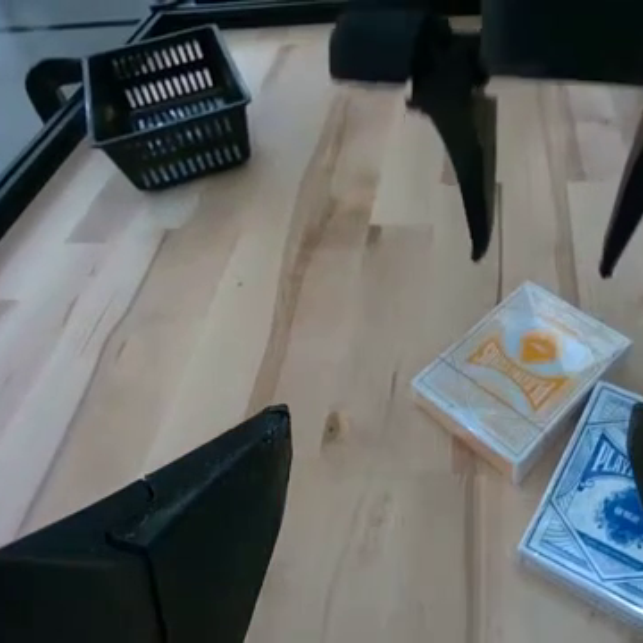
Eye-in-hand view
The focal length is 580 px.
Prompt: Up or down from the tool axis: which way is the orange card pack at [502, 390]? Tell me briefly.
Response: Shift down.

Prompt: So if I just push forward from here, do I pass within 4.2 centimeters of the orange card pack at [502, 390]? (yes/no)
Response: No

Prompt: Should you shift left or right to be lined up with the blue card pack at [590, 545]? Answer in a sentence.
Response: To reach the blue card pack at [590, 545], the hand has to go right.

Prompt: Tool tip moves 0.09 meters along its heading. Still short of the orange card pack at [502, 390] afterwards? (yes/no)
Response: Yes

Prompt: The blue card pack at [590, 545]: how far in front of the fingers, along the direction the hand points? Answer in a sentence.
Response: Measured along the approach axis, the fingertips are short of the blue card pack at [590, 545] by 0.085 meters.

